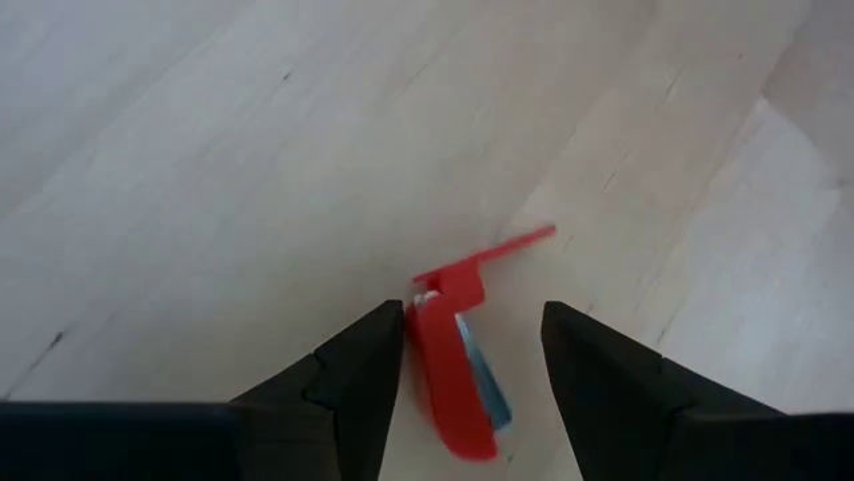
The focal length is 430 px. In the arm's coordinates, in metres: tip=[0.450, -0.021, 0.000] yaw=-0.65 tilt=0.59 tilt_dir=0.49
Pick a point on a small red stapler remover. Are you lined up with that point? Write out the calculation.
Small red stapler remover: at (451, 358)
Going straight down, the gripper lands at: (470, 320)
Error right in the picture ≈ -0.006 m
Error up in the picture ≈ -0.008 m
Picture right, in the arm's axes = (cos(yaw), sin(yaw)) = (cos(-0.65), sin(-0.65)) = (0.796, -0.605)
Picture up, in the arm's axes = (-sin(yaw), cos(yaw)) = (0.605, 0.796)
Move = error right * picture right + error up * picture up = -0.006 * (0.796, -0.605) + (-0.008) * (0.605, 0.796) = (-0.010, -0.003) m
Goal = tip + move = (0.450, -0.021) + (-0.010, -0.003) = (0.440, -0.024) m
Length of the move = sqrt((-0.010)^2 + (-0.003)^2) = 0.010 m
Lined up (within 0.02 m)? 0.010 < 0.02, so yes
